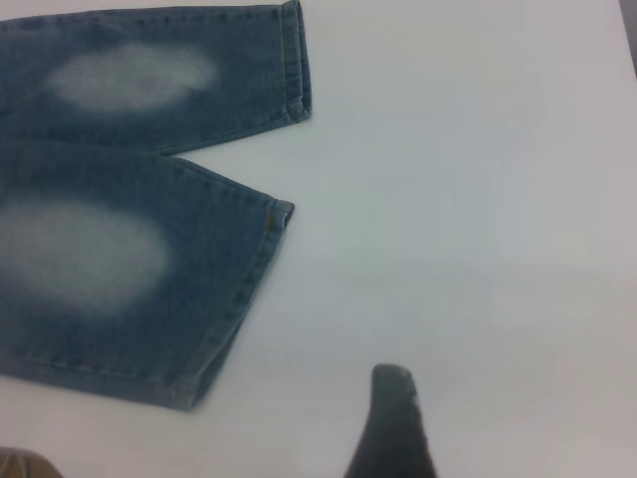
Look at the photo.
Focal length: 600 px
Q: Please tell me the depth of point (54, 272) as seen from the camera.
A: 50.5 centimeters
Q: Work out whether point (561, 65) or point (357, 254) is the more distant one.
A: Point (561, 65)
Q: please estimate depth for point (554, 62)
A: 55.8 centimeters
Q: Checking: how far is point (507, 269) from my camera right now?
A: 45.1 centimeters
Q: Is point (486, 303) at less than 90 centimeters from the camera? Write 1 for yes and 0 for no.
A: 1
